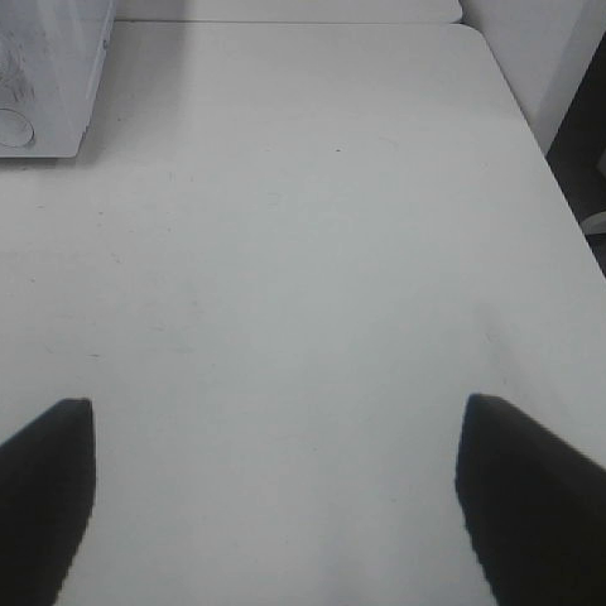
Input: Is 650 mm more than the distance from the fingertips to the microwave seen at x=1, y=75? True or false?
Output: true
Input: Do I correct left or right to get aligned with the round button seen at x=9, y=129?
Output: Should be left.
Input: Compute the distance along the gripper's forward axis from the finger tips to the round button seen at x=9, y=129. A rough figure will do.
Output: The round button seen at x=9, y=129 is 0.40 m ahead.
